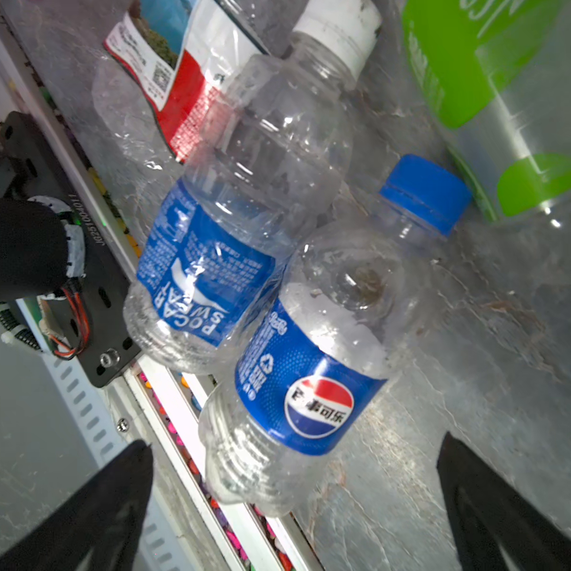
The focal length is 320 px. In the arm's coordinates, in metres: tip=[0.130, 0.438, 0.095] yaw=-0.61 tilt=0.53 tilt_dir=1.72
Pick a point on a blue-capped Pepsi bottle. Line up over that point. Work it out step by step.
Blue-capped Pepsi bottle: pixel (308, 386)
Where the gripper would land: (320, 409)
Offset right in the picture ≈ -0.004 m
Offset up in the picture ≈ 0.009 m
Picture right, in the arm's axes = (cos(yaw), sin(yaw)) = (cos(-0.61), sin(-0.61)) = (0.820, -0.573)
Picture up, in the arm's axes = (-sin(yaw), cos(yaw)) = (0.573, 0.820)
Move = offset right × picture right + offset up × picture up = -0.004 × (0.820, -0.573) + 0.009 × (0.573, 0.820) = (0.002, 0.010) m
Goal = tip + move = (0.130, 0.438) + (0.002, 0.010) = (0.132, 0.448) m
Distance to move = √(0.002² + 0.010²) = 0.010 m
Lined up before the move (within 0.02 m)? 0.010 < 0.02, so yes
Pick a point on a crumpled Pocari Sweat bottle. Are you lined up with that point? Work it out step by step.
Crumpled Pocari Sweat bottle: pixel (210, 276)
Where the gripper would land: (320, 409)
Offset right in the picture ≈ -0.046 m
Offset up in the picture ≈ 0.046 m
Picture right, in the arm's axes = (cos(yaw), sin(yaw)) = (cos(-0.61), sin(-0.61)) = (0.820, -0.573)
Picture up, in the arm's axes = (-sin(yaw), cos(yaw)) = (0.573, 0.820)
Move = offset right × picture right + offset up × picture up = -0.046 × (0.820, -0.573) + 0.046 × (0.573, 0.820) = (-0.011, 0.064) m
Goal = tip + move = (0.130, 0.438) + (-0.011, 0.064) = (0.119, 0.502) m
Distance to move = √((-0.011)² + 0.064²) = 0.065 m
Lined up (within 0.02 m)? 0.065 ≥ 0.02, so no
